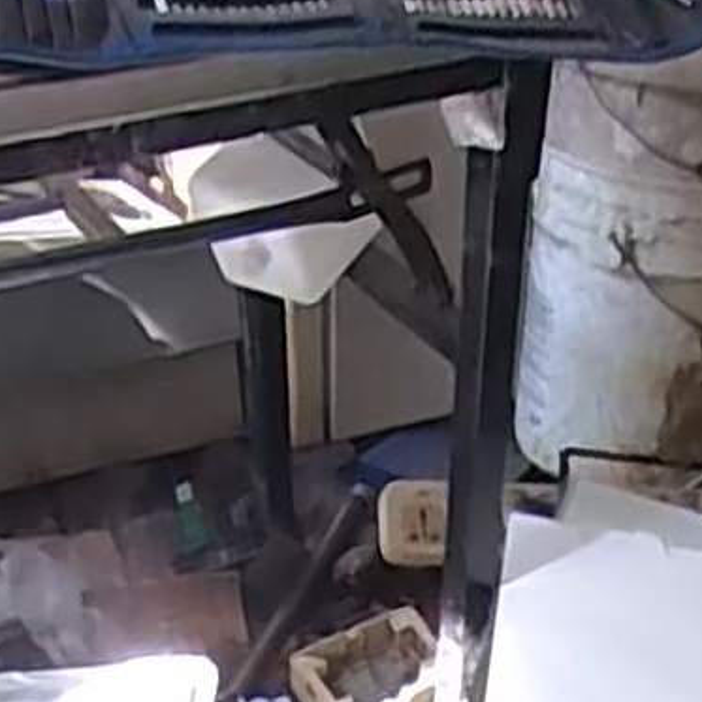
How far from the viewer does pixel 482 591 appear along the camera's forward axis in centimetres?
106.7

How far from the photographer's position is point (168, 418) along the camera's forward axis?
150.4cm

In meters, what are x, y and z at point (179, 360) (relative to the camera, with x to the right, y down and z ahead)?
(-0.180, 0.011, 1.439)

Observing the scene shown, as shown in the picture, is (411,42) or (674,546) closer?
(411,42)

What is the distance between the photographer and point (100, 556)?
140.6 cm

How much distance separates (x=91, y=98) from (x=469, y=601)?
1.866 ft

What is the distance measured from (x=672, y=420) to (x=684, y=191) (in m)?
0.26

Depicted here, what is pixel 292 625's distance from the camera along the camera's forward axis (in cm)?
129.7

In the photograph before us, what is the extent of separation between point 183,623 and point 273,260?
424 mm

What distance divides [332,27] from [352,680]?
618 mm

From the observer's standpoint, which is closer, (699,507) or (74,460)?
(699,507)

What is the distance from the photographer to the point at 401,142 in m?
0.87

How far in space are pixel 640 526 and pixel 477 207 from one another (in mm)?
378

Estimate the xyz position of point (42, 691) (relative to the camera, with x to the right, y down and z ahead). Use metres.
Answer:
(-0.213, 0.235, 0.925)

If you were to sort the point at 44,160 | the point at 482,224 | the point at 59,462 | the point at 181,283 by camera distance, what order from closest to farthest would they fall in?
the point at 44,160
the point at 482,224
the point at 181,283
the point at 59,462

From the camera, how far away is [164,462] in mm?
1532

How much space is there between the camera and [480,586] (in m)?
1.07

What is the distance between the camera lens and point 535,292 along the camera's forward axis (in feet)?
4.86

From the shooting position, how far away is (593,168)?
1.38 m

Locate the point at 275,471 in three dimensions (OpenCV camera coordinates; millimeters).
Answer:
(-73, 117, 1309)

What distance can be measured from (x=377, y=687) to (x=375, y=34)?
620mm

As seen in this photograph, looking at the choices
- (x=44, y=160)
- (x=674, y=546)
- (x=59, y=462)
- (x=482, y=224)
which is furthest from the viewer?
(x=59, y=462)

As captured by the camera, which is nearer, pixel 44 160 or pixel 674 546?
pixel 44 160
